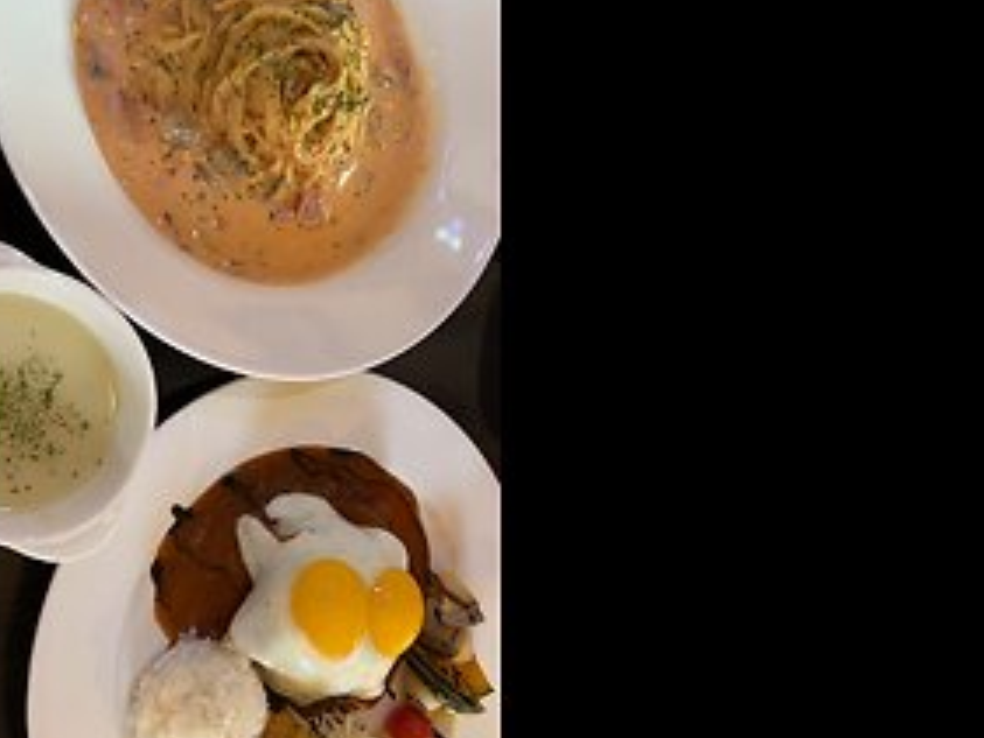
the hamburger steak patty near (246, 491) major axis length: 0.133 m
true width of the fried egg near (323, 599): 0.096 m
